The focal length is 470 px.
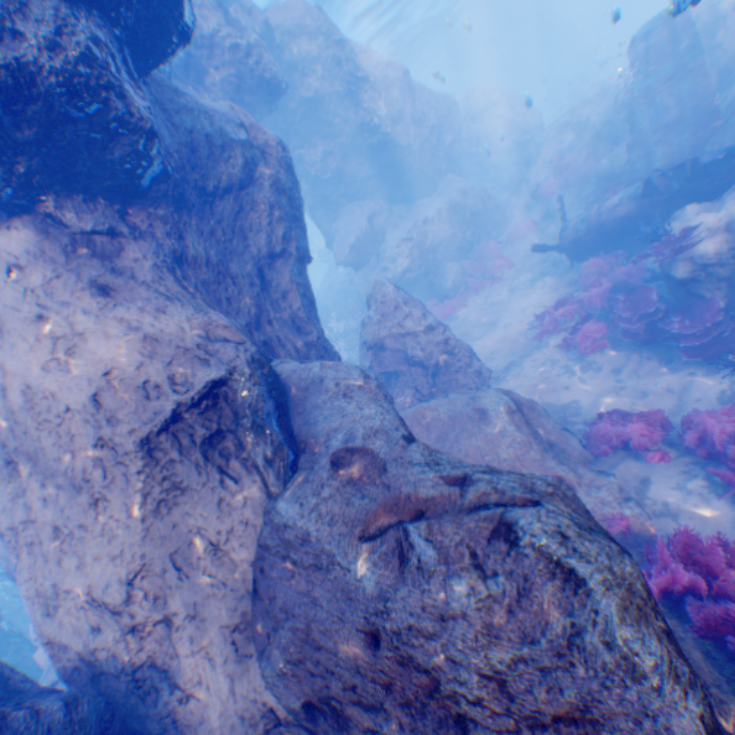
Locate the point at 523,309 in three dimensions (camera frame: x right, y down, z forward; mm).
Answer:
(5367, -1964, 16008)

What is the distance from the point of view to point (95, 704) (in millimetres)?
5109

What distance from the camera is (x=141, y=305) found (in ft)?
20.2

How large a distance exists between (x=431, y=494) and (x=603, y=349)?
9006 mm

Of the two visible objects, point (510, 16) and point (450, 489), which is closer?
point (450, 489)

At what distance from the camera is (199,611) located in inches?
201

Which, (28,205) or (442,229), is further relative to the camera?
(442,229)

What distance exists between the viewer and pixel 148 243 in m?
7.14

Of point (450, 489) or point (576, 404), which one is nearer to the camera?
point (450, 489)

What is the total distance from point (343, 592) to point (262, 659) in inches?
54.0

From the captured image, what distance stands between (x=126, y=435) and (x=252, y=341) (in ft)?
7.51

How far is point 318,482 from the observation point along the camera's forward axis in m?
5.46

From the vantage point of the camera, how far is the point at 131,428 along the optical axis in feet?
17.5

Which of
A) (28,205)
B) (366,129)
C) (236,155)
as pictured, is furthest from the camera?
(366,129)

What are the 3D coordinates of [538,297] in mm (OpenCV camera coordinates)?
(5863, -2363, 15991)

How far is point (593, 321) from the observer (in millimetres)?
12242

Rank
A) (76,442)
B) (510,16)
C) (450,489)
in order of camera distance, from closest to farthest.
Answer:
(450,489) → (76,442) → (510,16)

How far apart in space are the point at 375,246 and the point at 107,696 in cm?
1915

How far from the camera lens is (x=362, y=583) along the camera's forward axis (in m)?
4.15

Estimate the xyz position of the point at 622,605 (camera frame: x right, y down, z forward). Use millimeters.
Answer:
(1701, 1584, 3044)

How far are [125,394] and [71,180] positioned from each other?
10.8 feet

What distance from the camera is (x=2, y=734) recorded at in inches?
163

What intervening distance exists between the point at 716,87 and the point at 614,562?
1774 centimetres
